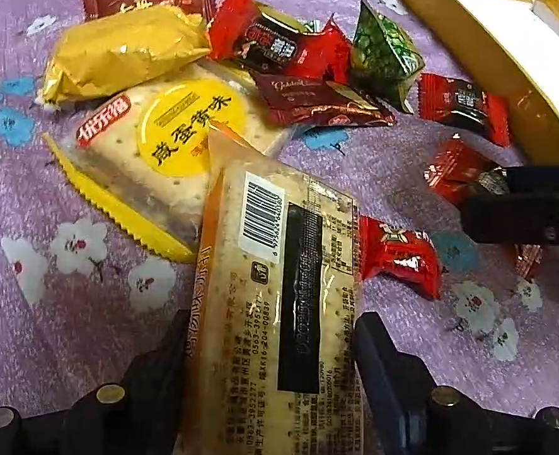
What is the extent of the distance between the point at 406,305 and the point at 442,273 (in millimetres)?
26

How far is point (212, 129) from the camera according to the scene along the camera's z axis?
0.486ft

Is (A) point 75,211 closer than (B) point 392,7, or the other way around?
(A) point 75,211

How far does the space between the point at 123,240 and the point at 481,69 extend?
0.814ft

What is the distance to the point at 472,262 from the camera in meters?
0.164

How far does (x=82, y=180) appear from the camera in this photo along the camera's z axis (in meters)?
0.133

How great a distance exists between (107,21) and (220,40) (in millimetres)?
56

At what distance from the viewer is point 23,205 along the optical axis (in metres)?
0.121

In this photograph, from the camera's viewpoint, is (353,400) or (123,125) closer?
(353,400)

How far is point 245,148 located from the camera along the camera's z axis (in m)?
0.134

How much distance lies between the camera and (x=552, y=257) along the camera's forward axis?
175mm

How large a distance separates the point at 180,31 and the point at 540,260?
8.22 inches

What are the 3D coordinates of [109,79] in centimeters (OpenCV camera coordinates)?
(-7.0, -6.1, 14.1)

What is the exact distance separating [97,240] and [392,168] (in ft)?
0.452

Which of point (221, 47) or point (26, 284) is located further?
point (221, 47)

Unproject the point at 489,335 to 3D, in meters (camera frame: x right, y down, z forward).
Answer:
(0.091, 0.047, 0.147)

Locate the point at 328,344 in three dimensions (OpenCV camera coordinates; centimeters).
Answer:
(1.4, 3.4, 10.9)

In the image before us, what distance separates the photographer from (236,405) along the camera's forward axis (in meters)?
0.088

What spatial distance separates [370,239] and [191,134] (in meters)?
0.081

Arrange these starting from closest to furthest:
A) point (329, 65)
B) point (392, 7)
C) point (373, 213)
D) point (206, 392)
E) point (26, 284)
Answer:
1. point (206, 392)
2. point (26, 284)
3. point (373, 213)
4. point (329, 65)
5. point (392, 7)

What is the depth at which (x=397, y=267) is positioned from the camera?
0.474ft

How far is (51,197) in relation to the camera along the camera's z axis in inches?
5.07

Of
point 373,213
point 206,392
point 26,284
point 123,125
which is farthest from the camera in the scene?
point 373,213
